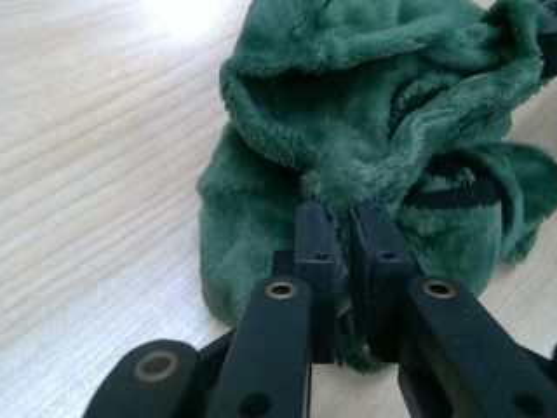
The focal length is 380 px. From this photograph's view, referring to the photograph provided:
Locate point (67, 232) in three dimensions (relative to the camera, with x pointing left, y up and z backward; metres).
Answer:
(0.086, -0.010, -0.157)

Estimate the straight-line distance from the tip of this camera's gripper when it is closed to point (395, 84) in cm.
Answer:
5.6

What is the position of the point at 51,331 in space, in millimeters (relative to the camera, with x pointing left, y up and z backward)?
(82, -45, -141)

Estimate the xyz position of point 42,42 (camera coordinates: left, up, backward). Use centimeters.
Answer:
(12.0, 8.5, -19.8)

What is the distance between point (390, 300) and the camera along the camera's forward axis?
0.245ft

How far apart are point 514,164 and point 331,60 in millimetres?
122

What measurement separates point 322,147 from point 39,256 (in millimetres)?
121

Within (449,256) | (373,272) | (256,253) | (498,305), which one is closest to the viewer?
(373,272)

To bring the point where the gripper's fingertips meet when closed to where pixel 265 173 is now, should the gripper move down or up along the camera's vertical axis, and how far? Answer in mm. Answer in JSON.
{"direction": "up", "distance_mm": 18}

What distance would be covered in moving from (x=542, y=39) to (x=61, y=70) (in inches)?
8.42

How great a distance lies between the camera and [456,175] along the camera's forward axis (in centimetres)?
14.8

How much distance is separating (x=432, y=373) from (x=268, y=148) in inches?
2.67

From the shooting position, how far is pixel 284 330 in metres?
0.062

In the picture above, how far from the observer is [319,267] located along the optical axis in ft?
0.249

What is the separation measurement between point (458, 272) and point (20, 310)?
16.3 cm

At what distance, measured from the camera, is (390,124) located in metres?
0.119

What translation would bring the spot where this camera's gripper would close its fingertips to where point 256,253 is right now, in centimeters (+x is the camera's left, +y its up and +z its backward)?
(2.3, -0.7, -0.4)

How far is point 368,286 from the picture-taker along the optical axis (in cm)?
7.6

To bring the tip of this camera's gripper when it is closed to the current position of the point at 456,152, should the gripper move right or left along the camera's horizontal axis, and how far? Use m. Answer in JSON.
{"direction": "right", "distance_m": 0.056}

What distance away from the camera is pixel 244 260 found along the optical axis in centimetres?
11.5

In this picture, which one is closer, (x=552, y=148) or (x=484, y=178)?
(x=484, y=178)

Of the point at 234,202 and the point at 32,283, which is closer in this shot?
the point at 234,202

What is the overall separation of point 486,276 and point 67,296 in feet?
0.525

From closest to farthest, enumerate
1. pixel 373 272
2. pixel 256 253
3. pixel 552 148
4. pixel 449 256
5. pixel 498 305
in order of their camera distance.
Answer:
pixel 373 272 → pixel 256 253 → pixel 449 256 → pixel 498 305 → pixel 552 148

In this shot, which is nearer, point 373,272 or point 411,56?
point 373,272

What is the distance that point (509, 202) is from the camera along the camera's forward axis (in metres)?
0.146

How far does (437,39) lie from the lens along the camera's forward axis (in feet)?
0.388
